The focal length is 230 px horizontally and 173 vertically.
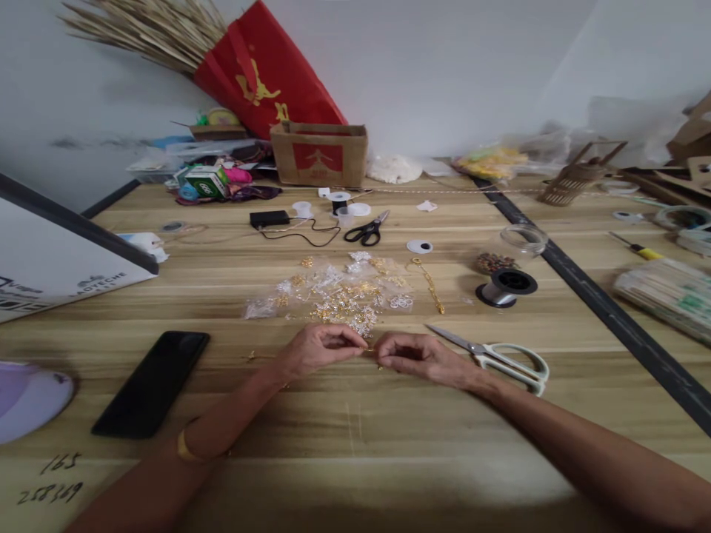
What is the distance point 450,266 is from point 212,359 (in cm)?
47.2

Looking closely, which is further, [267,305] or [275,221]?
[275,221]

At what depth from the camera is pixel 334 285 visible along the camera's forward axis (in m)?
0.437

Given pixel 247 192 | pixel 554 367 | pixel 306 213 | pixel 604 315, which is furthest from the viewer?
pixel 247 192

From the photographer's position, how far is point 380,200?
67.9 centimetres

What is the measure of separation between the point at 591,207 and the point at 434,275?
576 mm

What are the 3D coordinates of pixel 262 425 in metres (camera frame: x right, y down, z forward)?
(-0.116, 0.262, 0.276)

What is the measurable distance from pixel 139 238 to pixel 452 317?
0.698 m

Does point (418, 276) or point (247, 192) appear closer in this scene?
point (418, 276)

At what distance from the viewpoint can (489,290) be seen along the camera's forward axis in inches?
16.39

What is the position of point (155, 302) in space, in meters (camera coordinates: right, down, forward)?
(-0.376, 0.089, 0.423)

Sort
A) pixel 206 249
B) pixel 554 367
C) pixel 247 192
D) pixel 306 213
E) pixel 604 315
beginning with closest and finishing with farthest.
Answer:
pixel 554 367
pixel 604 315
pixel 206 249
pixel 306 213
pixel 247 192

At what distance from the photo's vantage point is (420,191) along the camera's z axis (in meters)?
0.723

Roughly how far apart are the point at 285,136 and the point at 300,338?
0.652 metres

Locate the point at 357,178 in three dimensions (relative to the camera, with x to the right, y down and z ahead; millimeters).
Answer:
(6, -355, 712)

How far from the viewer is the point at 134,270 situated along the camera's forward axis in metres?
0.433

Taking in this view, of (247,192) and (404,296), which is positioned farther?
(247,192)

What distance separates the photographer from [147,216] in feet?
2.100

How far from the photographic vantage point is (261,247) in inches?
20.92

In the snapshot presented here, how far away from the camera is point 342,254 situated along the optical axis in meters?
0.504

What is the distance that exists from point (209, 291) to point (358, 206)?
449 millimetres

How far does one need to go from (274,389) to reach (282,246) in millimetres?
377

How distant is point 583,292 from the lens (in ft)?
1.400
